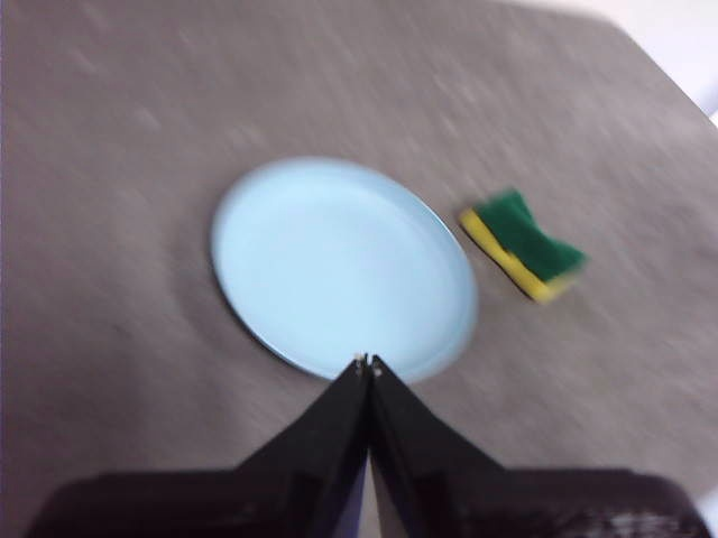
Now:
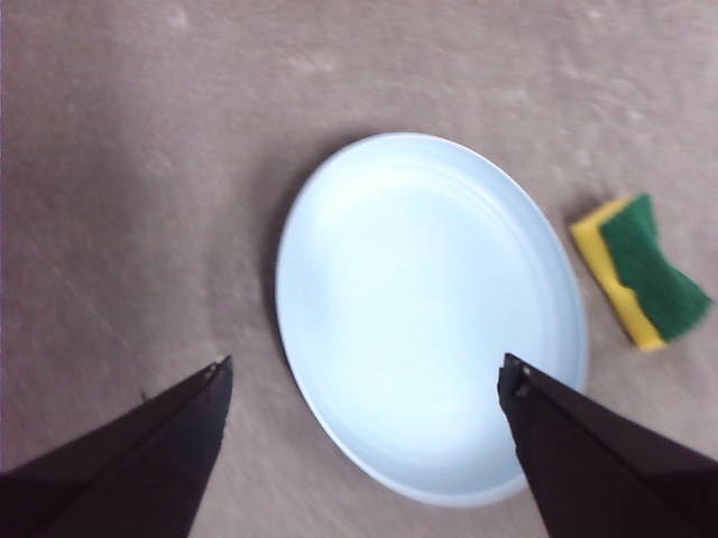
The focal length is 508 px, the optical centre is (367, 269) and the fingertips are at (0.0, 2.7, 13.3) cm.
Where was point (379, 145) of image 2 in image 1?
[289, 172]
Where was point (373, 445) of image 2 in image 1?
[305, 357]
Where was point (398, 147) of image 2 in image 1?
[306, 173]
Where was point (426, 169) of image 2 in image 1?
[333, 187]
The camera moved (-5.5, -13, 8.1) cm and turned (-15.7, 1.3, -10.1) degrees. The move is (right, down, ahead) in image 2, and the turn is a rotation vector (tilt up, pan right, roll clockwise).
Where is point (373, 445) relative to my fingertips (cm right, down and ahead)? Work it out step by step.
In image 1: (305, 357)
Lens distortion: small
With the camera's turn undone = (305, 357) rotated by (15.7, -1.3, 10.1) degrees = (292, 204)
Parallax in y = 204 − 445 = -241 px
Pixels from centre = 204 − 269 = -65 px
Depth = (focal length × move down − pixels from centre × move ahead) / parallax = (508 × (-13) − (-65) × 8.1) / (-241) = (-6604 − (-526.5)) / (-241) = -6077.5 / (-241) = 25.2 cm
Right of the camera = (x − centre x) × depth / focal length = (373 − 367) × 25.2 / 508 = 0.3 cm
Down from the camera = (y − centre y) × depth / focal length = (445 − 269) × 25.2 / 508 = 8.7 cm
Offset = (right, down, depth) − fingertips = (0.3, 8.7, 25.2) − (0.0, 2.7, 13.3) = (0.3, 6.0, 11.9) cm
Would closing now pinch that exact spot? no
